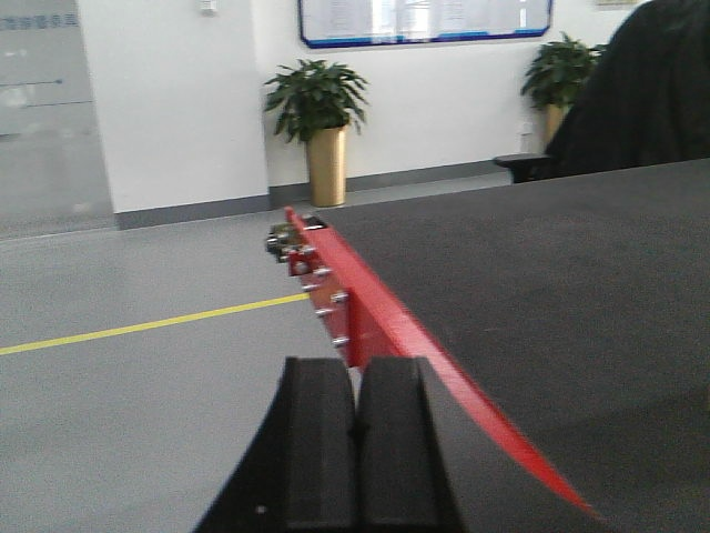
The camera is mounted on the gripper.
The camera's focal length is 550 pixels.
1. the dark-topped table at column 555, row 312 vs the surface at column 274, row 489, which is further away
The dark-topped table at column 555, row 312
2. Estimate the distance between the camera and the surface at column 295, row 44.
About 12.3ft
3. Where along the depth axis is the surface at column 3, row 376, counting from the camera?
About 6.2ft
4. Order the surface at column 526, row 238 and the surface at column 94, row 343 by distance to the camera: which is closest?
The surface at column 526, row 238
